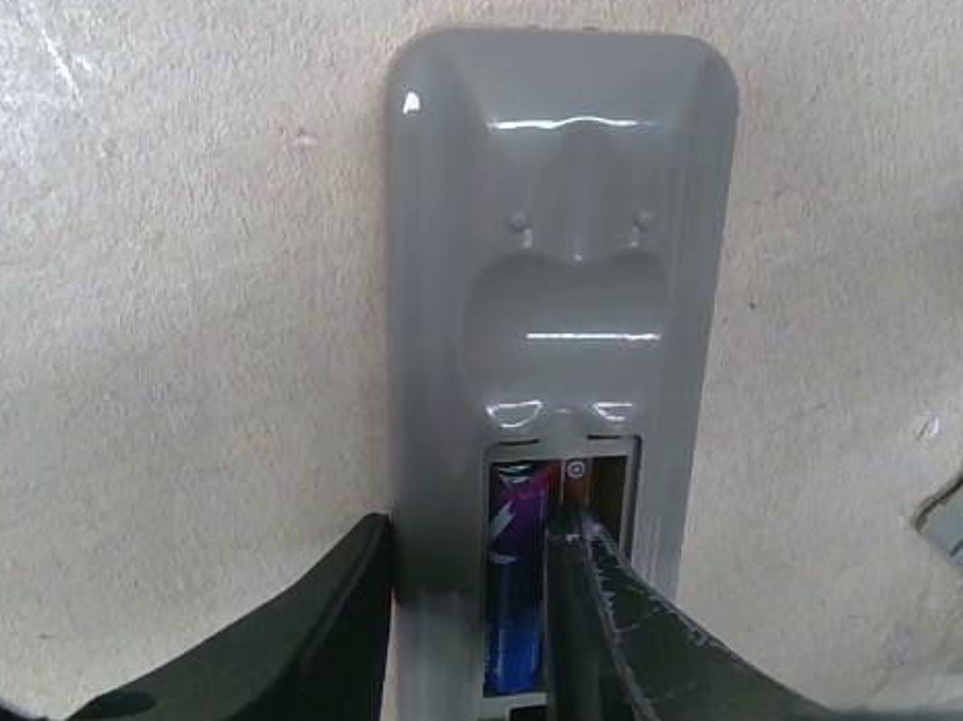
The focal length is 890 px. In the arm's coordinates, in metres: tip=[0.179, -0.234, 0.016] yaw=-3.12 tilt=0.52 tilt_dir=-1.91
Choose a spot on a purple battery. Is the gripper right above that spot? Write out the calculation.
Purple battery: at (524, 481)
Going straight down, the gripper lands at: (481, 520)
Error right in the image ≈ 0.004 m
Error up in the image ≈ 0.013 m
Image right, in the arm's axes = (cos(yaw), sin(yaw)) = (cos(-3.12), sin(-3.12)) = (-1.000, -0.022)
Image up, in the arm's axes = (-sin(yaw), cos(yaw)) = (0.022, -1.000)
Move = error right · image right + error up · image up = 0.004 · (-1.000, -0.022) + 0.013 · (0.022, -1.000) = (-0.004, -0.013) m
New position = tip + move = (0.179, -0.234) + (-0.004, -0.013) = (0.175, -0.247) m
Distance to move = √((-0.004)² + (-0.013)²) = 0.014 m
Lined up (within 0.02 m)? 0.014 < 0.02, so yes
